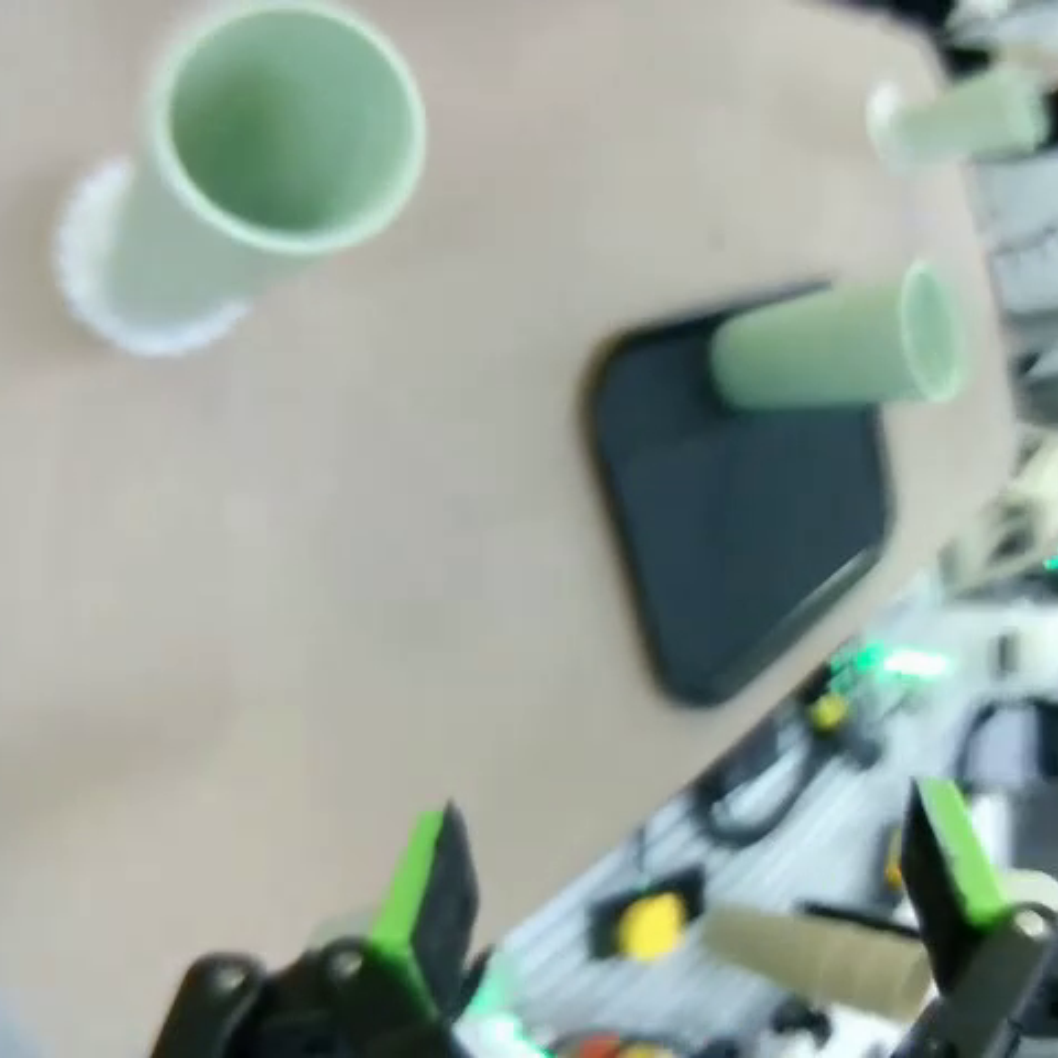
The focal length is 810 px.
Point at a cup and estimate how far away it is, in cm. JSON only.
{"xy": [856, 342], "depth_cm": 46.8}
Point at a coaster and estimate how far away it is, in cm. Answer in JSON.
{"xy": [754, 516], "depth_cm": 59.6}
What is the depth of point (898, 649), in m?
1.014
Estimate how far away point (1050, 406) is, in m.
2.191
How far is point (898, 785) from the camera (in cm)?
111.0
